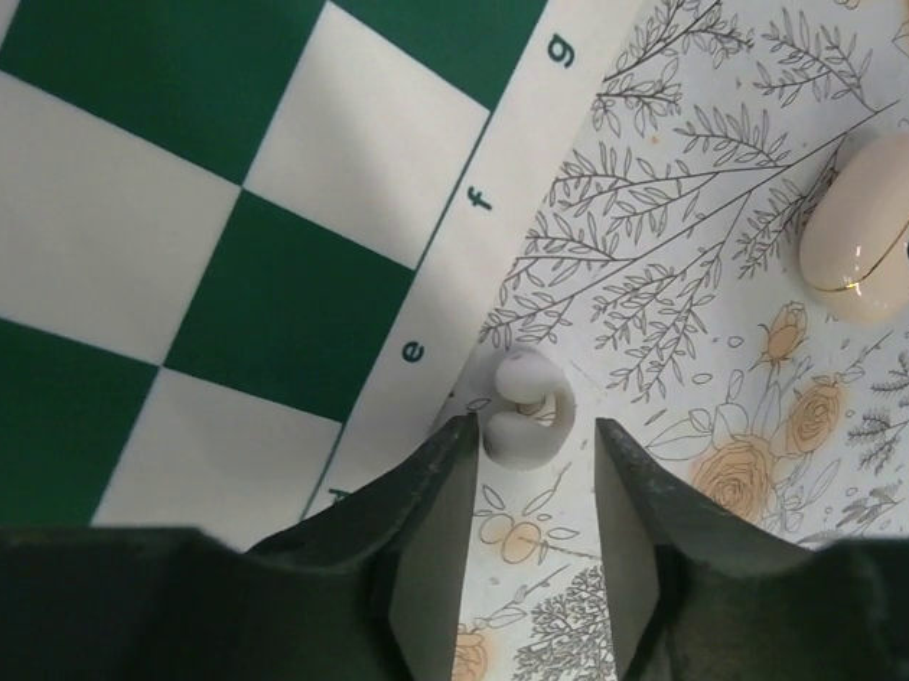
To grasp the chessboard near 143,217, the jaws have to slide left.
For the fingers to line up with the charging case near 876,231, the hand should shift nine centimetres to the right.
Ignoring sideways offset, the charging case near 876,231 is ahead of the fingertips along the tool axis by five centimetres.
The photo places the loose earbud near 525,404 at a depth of sixteen centimetres.
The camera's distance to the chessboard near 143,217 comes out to eleven centimetres.
